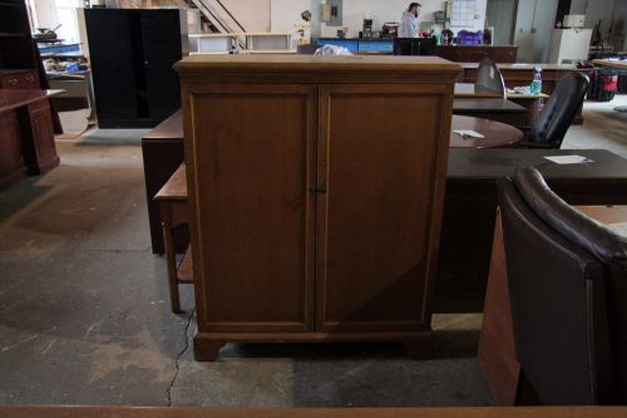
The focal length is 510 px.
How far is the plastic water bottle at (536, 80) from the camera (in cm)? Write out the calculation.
Opposite edges: (537, 66), (535, 95)
Actual size ~ 32.2 cm
Size in the image = sqrt((537 - 535)**2 + (95 - 66)**2) = 29 px
Depth = focal length * actual size / size in the image = 510 * 32.2 / 29 = 566.3 cm
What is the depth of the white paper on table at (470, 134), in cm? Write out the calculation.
Opposite edges: (452, 131), (484, 137)
Actual size ~ 20.3 cm
Size in the image = sqrt((484 - 452)**2 + (137 - 131)**2) = 33 px
Depth = focal length * actual size / size in the image = 510 * 20.3 / 33 = 313.7 cm
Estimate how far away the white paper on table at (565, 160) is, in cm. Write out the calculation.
Opposite edges: (548, 160), (589, 159)
Actual size ~ 20.2 cm
Size in the image = sqrt((589 - 548)**2 + (160 - 159)**2) = 41 px
Depth = focal length * actual size / size in the image = 510 * 20.2 / 41 = 251.3 cm
